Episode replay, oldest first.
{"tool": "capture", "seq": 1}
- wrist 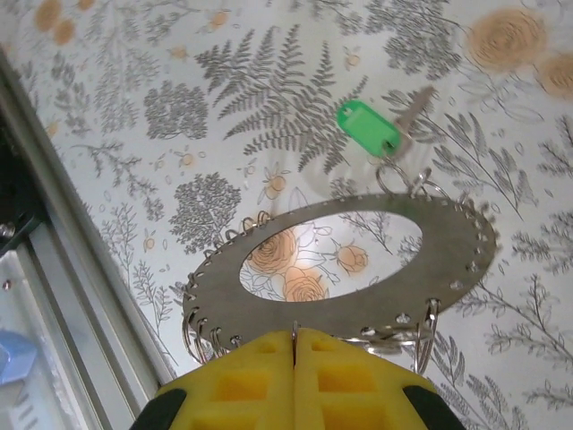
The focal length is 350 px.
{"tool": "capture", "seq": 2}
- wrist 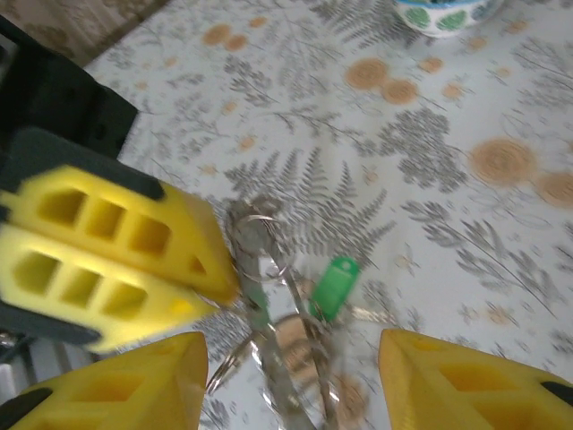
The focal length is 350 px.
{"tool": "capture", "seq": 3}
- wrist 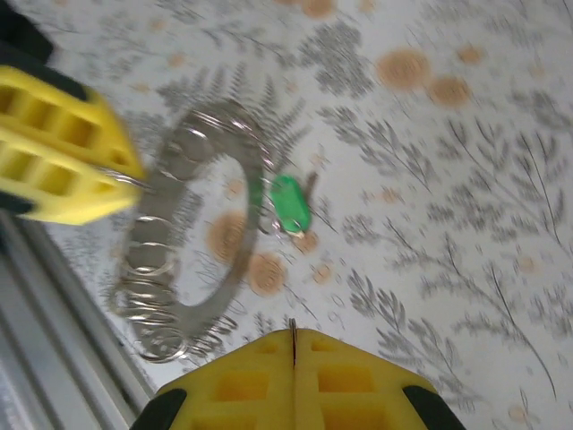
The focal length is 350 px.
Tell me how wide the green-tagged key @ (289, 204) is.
2.5 centimetres
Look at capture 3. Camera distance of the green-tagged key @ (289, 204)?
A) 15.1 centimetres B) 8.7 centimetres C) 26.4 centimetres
C
